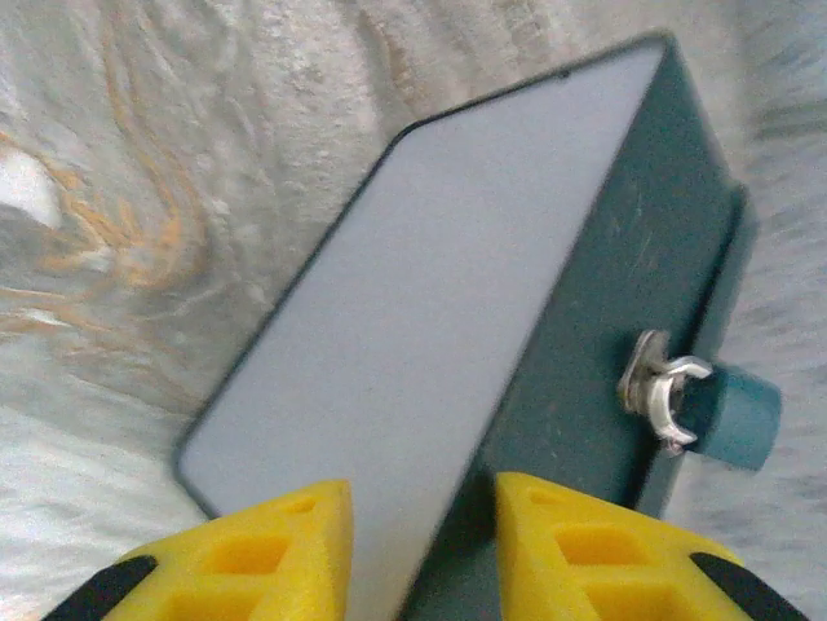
Align with the padlock at (x=734, y=417): left or right? right
How far must the end effector move forward until its tips are level with the padlock at (x=734, y=417)? 30 millimeters
